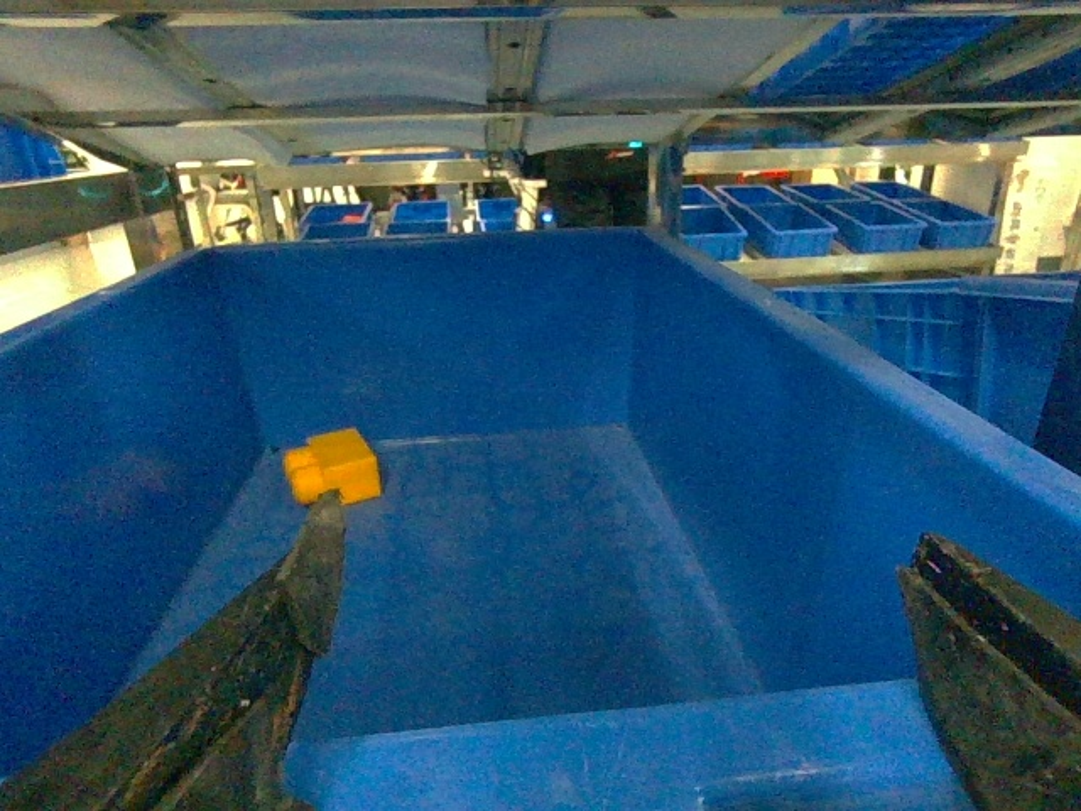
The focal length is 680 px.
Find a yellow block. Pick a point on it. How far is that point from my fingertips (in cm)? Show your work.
Where the fingertips would meet: at (615, 575), depth ≈ 10.0 cm
Yellow block: at (335, 460), depth ≈ 48.8 cm
Forward = object depth - fingertip depth = 48.8 - 10.0 = 38.8 cm
Right of the fingertips ≈ -16.8 cm
Down from the fingertips ≈ 0.5 cm
Distance = √(forward² + right² + down²) = √(38.8² + (-16.8)² + 0.5²) = 42.3 cm
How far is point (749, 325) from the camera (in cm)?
32.6
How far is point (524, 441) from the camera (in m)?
0.576
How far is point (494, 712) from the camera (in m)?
0.334
